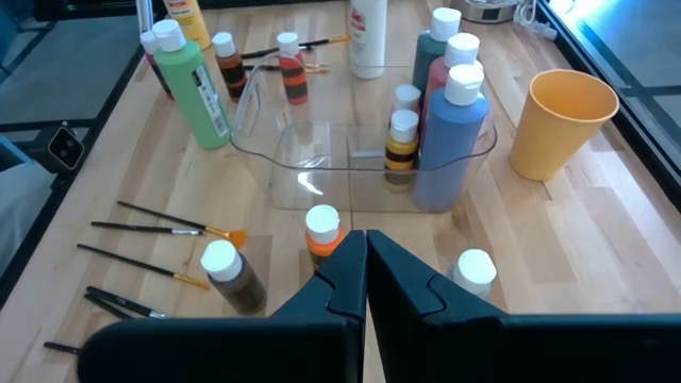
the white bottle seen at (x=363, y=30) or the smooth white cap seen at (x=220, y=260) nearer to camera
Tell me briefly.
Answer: That's the smooth white cap.
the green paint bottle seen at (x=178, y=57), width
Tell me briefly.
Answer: About 48 mm.
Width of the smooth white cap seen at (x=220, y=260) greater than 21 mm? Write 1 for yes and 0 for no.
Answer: 1
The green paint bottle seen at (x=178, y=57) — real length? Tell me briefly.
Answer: Probably 161 mm.
